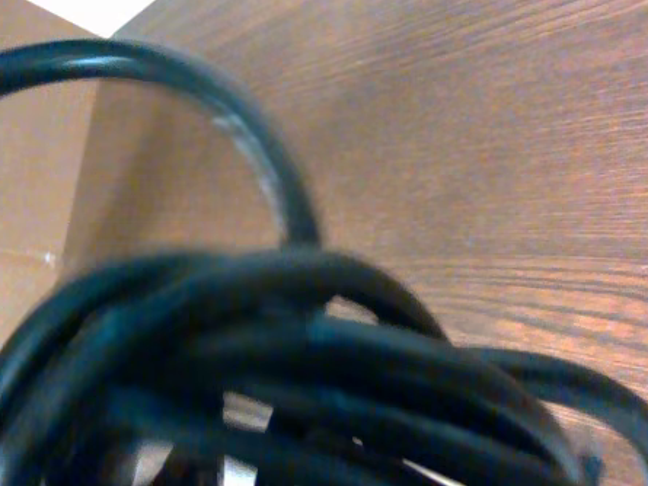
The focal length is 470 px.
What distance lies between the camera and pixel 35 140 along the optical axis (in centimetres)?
75.5

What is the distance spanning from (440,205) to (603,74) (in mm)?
104

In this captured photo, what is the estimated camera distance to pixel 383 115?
1.137 ft

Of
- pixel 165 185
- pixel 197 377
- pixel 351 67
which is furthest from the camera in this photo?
pixel 165 185

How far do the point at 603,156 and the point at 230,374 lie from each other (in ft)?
0.78

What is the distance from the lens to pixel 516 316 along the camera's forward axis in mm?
255

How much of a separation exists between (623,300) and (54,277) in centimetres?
81.4

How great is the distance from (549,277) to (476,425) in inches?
7.75

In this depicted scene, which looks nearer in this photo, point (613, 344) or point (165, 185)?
point (613, 344)

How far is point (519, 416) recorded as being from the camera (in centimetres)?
7.6

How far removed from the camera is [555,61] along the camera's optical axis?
0.885 feet

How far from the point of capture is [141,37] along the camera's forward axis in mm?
732

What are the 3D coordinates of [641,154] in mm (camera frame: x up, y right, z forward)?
(41, 146, 233)

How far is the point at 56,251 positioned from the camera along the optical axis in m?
0.78

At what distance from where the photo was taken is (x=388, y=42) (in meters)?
0.36

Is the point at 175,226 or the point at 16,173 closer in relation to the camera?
the point at 175,226

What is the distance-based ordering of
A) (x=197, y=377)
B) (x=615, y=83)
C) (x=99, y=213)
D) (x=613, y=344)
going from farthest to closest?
(x=99, y=213)
(x=615, y=83)
(x=613, y=344)
(x=197, y=377)

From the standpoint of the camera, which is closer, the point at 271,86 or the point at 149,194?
the point at 271,86

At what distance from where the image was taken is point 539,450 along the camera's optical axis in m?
0.07

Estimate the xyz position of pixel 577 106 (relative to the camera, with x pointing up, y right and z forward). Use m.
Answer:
(0.070, 0.130, 0.257)

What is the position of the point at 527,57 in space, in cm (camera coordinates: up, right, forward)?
(10.6, 11.5, 28.1)

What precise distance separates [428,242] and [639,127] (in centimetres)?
11.8

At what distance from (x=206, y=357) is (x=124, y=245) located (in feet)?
1.98
